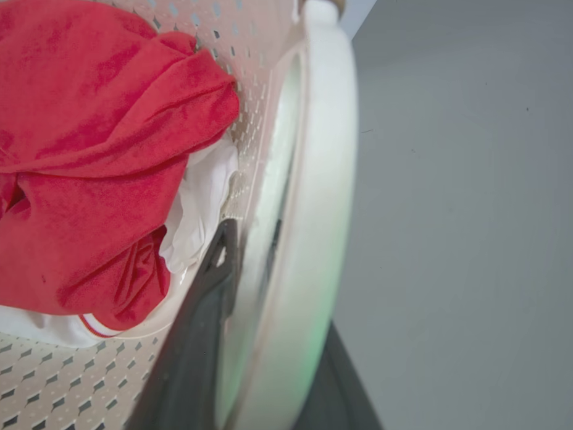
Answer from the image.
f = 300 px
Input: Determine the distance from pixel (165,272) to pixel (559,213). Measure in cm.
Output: around 58.1 cm
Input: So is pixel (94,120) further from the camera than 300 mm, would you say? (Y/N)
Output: N
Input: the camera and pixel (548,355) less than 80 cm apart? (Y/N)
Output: Y
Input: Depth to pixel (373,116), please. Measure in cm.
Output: around 47.6 cm
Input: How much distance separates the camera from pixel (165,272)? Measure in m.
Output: around 0.221 m
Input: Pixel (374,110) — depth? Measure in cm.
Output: around 47.8 cm
